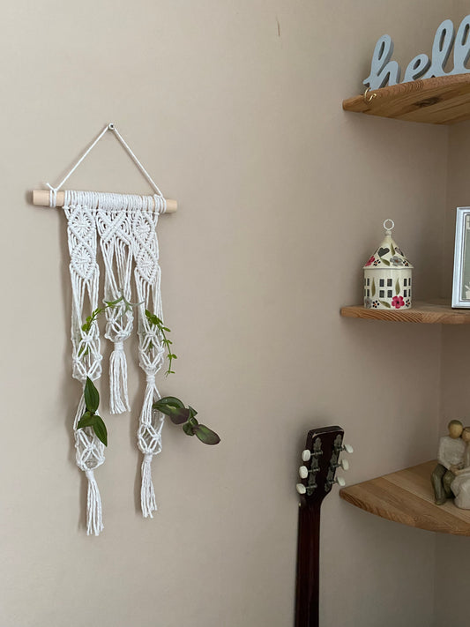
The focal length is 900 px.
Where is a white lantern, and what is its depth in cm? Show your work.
Position in the image: (388, 276)
Endpoints: (387, 309), (389, 220)
Size in pixels = √((389 - 387)² + (309 - 220)²) = 89 px
Actual size ≈ 18.7 cm
Distance = focal length × actual size / size in pixels = 900 × 18.7 / 89 = 189.1 cm
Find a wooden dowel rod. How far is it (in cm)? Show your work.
Position in the image: (45, 200)
Endpoints: (33, 197), (177, 205)
Size in pixels = √((177 - 33)² + (205 - 197)²) = 144 px
Actual size ≈ 25.5 cm
Distance = focal length × actual size / size in pixels = 900 × 25.5 / 144 = 159.4 cm
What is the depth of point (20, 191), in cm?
159.2
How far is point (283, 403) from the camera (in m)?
1.910
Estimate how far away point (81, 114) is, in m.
1.634
